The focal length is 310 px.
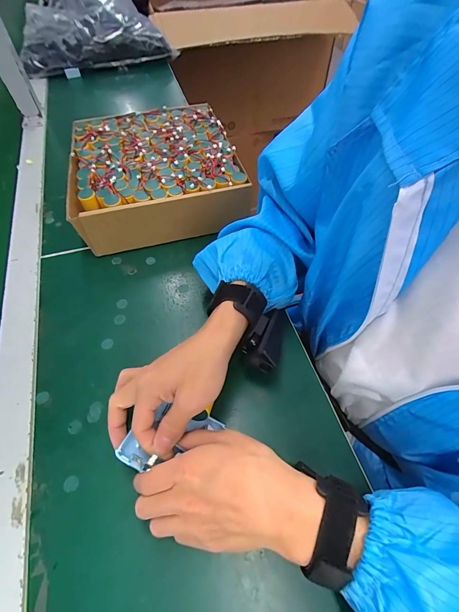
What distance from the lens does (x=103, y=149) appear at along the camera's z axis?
452 millimetres

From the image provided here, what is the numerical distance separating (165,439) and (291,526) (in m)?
0.12

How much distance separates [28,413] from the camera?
323 millimetres

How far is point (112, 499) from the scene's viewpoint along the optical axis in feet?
0.94

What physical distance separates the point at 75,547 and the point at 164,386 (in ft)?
0.52

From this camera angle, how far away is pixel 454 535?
19.3 centimetres

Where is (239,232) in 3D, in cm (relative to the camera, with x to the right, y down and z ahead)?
(1.0, -7.7, 32.9)

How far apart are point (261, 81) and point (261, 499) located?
4.322 feet

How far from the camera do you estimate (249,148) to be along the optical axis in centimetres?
134.3

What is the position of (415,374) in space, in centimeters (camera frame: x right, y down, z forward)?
(13.4, 5.0, 22.7)

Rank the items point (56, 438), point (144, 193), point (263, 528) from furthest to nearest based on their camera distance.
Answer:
point (144, 193)
point (56, 438)
point (263, 528)

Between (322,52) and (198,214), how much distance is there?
121.9 cm

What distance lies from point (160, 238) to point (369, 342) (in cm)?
30.8

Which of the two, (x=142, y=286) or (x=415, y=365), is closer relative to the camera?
(x=415, y=365)

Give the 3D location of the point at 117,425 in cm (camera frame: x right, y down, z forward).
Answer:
(-10.6, 11.3, 29.7)

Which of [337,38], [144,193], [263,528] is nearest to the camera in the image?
[263,528]

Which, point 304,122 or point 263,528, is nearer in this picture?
point 263,528

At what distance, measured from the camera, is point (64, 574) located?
25.5cm

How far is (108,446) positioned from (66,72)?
848mm

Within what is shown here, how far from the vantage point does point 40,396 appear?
1.097 ft

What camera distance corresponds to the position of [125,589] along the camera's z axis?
253mm

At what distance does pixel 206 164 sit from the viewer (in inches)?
17.15
